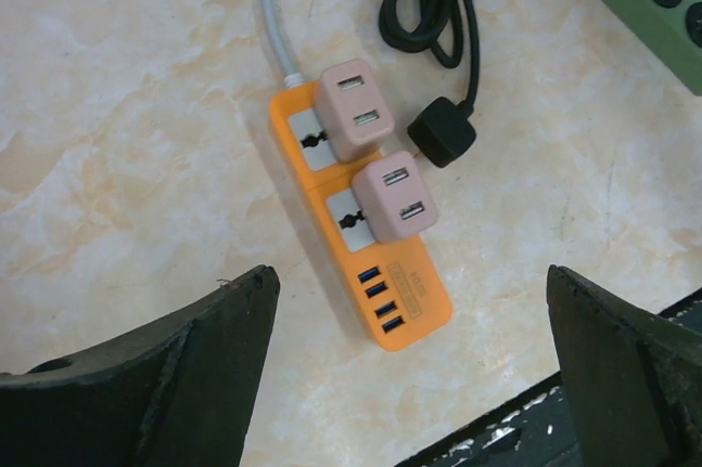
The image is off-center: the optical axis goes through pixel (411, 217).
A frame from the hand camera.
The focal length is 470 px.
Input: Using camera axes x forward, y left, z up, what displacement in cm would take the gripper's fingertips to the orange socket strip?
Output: (11.5, 1.3, -1.4)
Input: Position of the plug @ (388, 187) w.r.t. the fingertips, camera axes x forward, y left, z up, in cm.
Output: (7.3, 1.1, 3.3)
